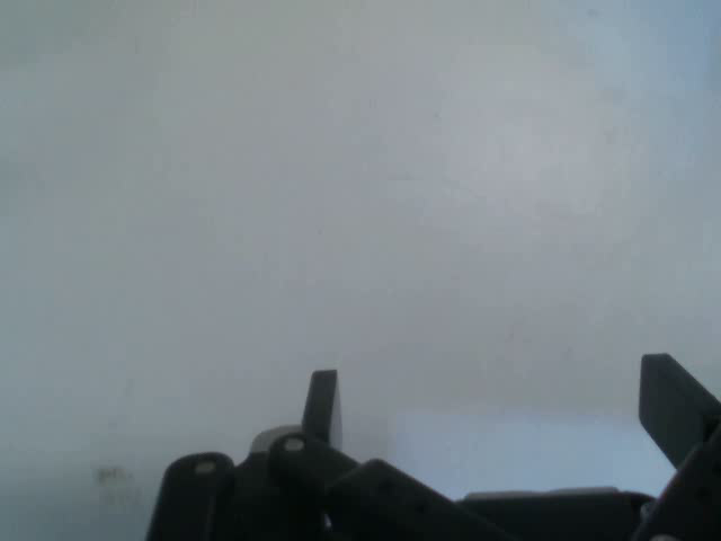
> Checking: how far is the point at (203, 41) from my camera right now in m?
0.366
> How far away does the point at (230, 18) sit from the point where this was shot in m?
0.368
